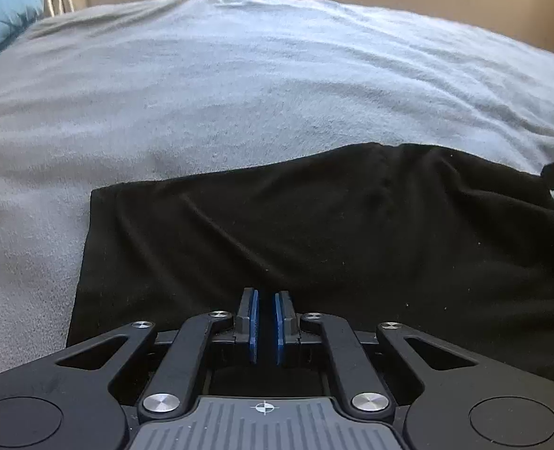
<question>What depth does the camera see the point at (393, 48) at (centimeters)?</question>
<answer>Its depth is about 38.3 cm.</answer>
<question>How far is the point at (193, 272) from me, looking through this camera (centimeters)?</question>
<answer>Depth: 15.7 cm.</answer>
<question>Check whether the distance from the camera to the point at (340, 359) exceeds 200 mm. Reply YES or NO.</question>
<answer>NO</answer>
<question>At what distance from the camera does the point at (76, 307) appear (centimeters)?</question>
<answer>It's 13.8 cm away.</answer>
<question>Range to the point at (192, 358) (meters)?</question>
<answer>It's roughly 0.077 m from the lens.</answer>
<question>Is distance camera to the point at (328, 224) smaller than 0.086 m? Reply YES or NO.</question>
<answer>NO</answer>
